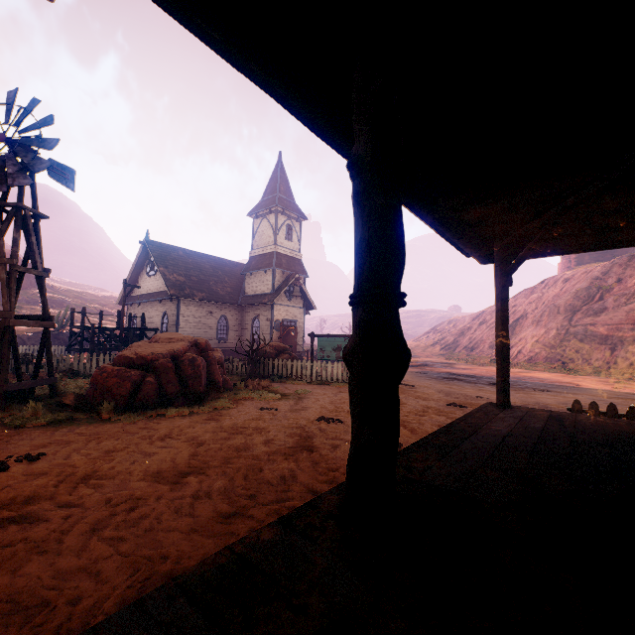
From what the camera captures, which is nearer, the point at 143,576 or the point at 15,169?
the point at 143,576

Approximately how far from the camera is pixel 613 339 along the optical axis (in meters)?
27.6

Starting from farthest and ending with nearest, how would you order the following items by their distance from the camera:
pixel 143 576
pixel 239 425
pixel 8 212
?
pixel 8 212 > pixel 239 425 > pixel 143 576

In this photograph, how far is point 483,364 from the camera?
31109 millimetres

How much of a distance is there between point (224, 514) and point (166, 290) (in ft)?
83.2

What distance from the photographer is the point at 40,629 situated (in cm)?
203

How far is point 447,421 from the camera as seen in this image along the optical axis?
8.05 m

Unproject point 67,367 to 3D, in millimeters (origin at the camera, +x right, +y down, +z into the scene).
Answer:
(-11255, 2260, 14320)

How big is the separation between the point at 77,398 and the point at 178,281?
18.7 m

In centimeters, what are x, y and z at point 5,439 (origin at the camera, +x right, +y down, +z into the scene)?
(-561, 218, 570)

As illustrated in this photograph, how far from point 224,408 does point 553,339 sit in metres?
35.8

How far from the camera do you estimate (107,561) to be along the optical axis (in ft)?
8.79

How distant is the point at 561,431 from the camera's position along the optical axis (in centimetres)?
365

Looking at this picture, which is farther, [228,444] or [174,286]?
[174,286]

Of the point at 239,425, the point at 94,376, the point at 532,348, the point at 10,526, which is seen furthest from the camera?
the point at 532,348

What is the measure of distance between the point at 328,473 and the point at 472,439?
7.28 ft

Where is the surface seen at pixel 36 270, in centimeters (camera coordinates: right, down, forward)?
(-788, -132, 889)

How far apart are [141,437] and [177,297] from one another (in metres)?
19.5

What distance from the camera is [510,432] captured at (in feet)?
11.6

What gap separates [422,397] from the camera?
38.0 ft

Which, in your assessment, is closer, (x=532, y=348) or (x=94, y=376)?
(x=94, y=376)

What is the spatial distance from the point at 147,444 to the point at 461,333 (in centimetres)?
5951

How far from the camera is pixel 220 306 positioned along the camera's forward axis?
27.2 meters
